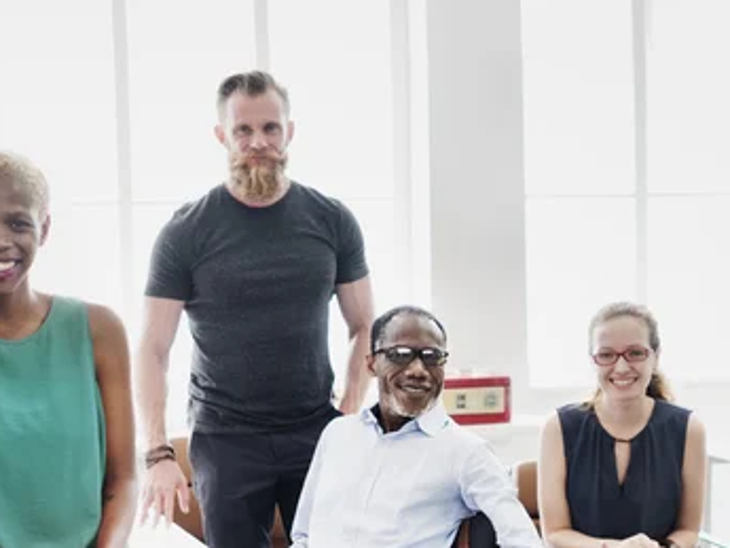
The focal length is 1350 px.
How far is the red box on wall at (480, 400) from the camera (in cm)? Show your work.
Opposite edges: (442, 400), (511, 400)
Actual span ~ 23.3 cm
Span in the image = 511 - 442 = 69 px
Depth = focal length * actual span / span in the image = 1350 * 23.3 / 69 = 455.9 cm
